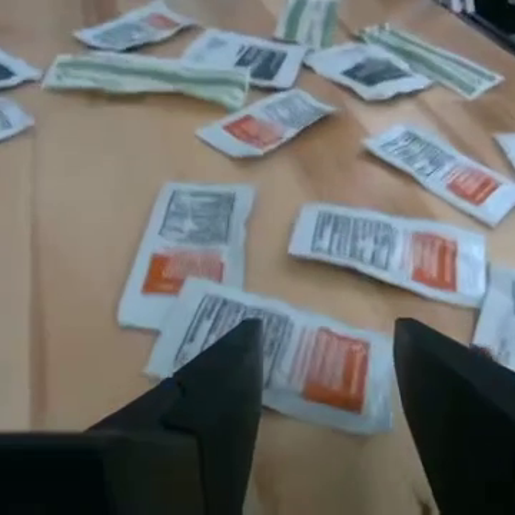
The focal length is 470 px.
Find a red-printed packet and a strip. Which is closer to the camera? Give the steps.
Red-printed packet: pixel (192, 243), depth ~ 14.5 cm
Strip: pixel (103, 72), depth ~ 20.7 cm
Comparison: 14.5 < 20.7
Closer to the camera: red-printed packet
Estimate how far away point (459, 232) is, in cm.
16.3
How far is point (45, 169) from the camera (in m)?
0.160
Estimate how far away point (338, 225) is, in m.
0.156
